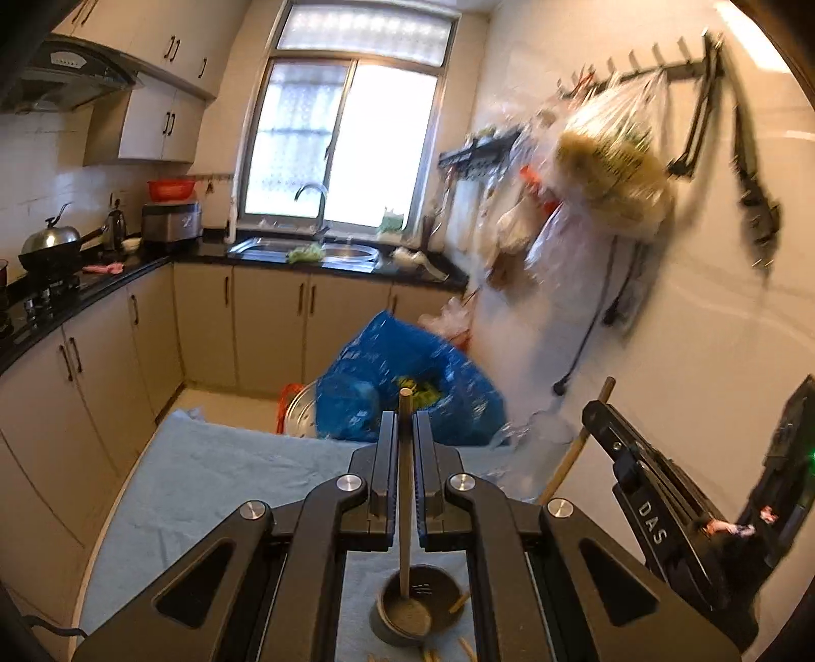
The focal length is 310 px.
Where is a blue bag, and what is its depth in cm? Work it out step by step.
Location: (357, 387)
Opposite edges: (324, 374), (489, 381)
Size in the image = √((489 - 324)² + (381 - 374)²) = 165 px
Actual size ≈ 40.9 cm
Distance = focal length · actual size / size in the image = 310 · 40.9 / 165 = 76.8 cm
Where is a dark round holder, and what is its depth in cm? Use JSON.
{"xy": [434, 587], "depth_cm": 23.7}
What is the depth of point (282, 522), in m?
0.065
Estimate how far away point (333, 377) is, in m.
0.693
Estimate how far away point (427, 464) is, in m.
0.089
